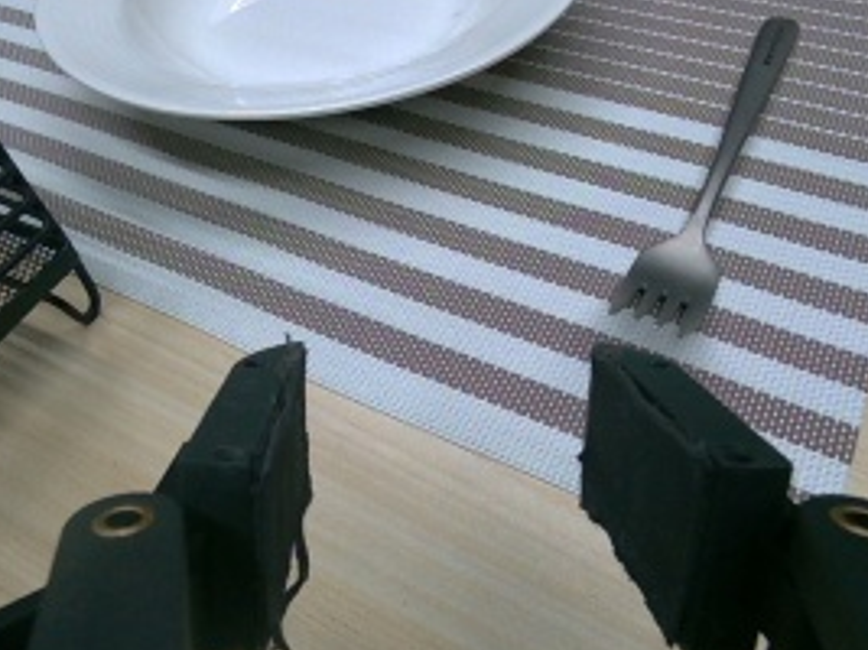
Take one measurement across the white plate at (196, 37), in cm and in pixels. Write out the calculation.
Actual size ~ 16.6 cm
Opposite edges: (43, 40), (528, 40)
Size in pixels = 528 - 43 = 485 px
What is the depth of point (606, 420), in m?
0.09
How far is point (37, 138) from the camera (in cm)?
27.2
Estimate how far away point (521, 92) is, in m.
0.26
